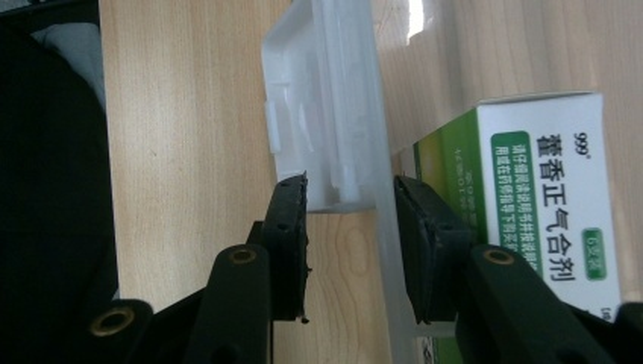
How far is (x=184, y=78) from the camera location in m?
0.180

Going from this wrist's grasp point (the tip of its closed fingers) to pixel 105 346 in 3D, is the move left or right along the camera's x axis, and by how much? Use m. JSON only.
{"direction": "left", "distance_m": 0.042}

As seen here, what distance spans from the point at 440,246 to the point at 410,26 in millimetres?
144

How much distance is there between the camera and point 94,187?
9.32 inches

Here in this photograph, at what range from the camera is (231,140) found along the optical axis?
0.178 m

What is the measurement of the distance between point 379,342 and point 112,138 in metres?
0.181

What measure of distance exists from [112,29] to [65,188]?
0.115 metres

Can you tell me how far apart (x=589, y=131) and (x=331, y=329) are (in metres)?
0.143

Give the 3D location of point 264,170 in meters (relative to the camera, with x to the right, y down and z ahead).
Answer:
(-0.030, -0.006, 0.176)

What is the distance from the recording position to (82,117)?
23.9 centimetres

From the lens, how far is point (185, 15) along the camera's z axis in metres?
0.181

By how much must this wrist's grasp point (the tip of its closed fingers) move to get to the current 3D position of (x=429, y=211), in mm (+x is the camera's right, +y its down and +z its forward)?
(17, 1, -33)

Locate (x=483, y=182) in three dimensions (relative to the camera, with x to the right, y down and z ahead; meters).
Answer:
(0.039, 0.000, 0.080)

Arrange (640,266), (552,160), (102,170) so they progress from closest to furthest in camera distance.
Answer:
(552,160) < (640,266) < (102,170)

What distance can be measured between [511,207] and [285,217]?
5.4 cm

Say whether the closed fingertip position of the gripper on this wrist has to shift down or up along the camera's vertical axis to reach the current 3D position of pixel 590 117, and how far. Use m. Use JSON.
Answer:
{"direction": "up", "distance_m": 0.021}

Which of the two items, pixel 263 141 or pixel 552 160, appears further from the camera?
pixel 263 141

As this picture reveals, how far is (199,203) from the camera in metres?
0.178

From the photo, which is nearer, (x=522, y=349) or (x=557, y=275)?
(x=522, y=349)

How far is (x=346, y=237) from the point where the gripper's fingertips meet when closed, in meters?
0.064

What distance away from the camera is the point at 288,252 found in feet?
0.248

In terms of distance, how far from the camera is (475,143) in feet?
0.267

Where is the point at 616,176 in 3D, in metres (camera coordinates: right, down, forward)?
(0.149, -0.003, 0.165)

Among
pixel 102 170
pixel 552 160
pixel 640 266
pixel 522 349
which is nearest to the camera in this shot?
pixel 522 349

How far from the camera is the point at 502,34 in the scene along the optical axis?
0.171 metres

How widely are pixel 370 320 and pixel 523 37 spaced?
16.8cm

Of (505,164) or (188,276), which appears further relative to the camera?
(188,276)
